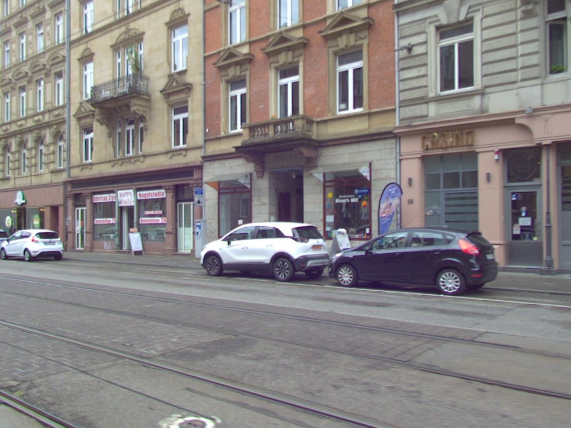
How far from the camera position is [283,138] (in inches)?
717

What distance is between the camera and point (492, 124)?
15.3 m

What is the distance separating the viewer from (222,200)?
2246 centimetres

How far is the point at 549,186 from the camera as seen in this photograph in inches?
565

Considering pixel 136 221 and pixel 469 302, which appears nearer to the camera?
pixel 469 302

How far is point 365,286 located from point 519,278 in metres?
4.01

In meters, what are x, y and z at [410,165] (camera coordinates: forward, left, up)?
(16.69, -3.93, 1.48)

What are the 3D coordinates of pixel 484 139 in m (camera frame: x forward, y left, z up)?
(15.39, -5.71, 2.10)

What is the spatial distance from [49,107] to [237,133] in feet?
51.8

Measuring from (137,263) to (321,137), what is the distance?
8.85 meters

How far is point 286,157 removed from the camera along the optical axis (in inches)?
770

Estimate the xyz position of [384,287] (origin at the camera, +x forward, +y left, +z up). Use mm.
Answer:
(11460, -2145, -1576)

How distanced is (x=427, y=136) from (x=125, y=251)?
15.9 meters

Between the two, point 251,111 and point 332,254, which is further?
point 251,111

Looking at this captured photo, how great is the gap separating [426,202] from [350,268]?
17.5 ft

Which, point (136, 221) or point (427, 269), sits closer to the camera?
point (427, 269)

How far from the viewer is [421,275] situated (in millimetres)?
11655

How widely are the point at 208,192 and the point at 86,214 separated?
1177 centimetres

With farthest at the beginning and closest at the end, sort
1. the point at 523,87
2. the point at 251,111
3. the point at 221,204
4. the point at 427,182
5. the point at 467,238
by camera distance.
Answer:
the point at 221,204 > the point at 251,111 > the point at 427,182 > the point at 523,87 > the point at 467,238

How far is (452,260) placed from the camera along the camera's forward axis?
37.4 ft

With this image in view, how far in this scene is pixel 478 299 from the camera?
9635mm

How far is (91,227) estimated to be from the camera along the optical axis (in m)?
27.6

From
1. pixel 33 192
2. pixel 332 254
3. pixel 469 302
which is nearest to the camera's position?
pixel 469 302
